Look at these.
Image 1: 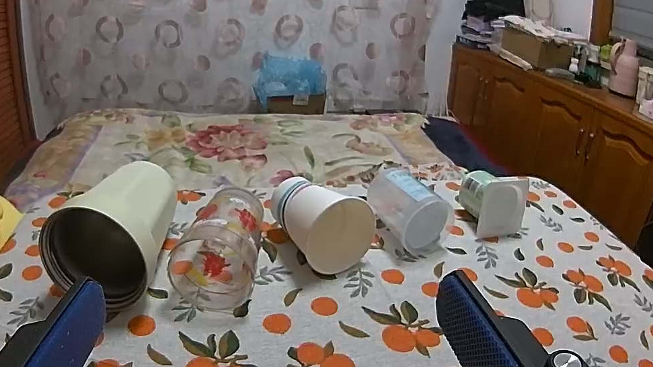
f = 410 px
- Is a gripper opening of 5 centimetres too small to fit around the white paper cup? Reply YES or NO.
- YES
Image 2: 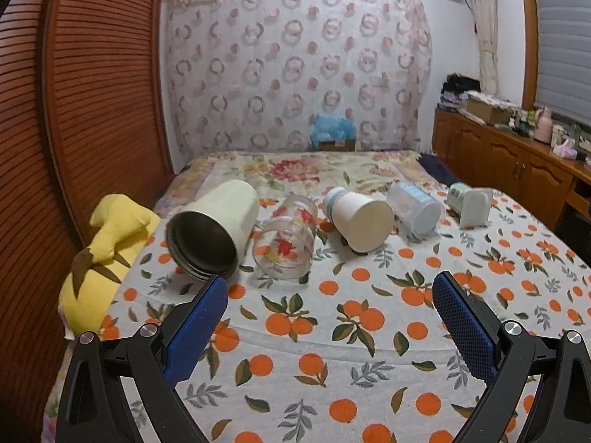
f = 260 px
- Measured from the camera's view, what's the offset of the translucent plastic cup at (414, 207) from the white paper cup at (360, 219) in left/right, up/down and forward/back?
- 7.8 centimetres to the right, 1.2 centimetres up and 3.8 centimetres forward
